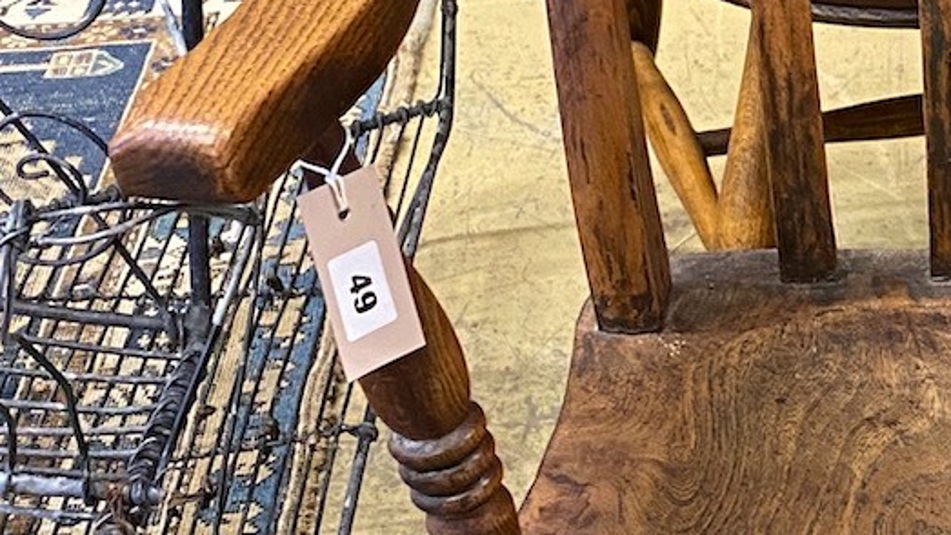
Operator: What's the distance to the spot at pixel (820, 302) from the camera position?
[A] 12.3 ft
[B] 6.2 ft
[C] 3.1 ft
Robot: [B]
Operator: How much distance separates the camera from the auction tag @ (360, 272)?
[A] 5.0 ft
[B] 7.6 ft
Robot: [A]
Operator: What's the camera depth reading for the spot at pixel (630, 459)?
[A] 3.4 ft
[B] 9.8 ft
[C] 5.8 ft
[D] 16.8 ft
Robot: [C]
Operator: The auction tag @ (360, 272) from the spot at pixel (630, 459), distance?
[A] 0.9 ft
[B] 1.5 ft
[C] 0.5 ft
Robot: [A]
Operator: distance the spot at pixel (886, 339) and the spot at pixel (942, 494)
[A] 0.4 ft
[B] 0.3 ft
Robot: [A]
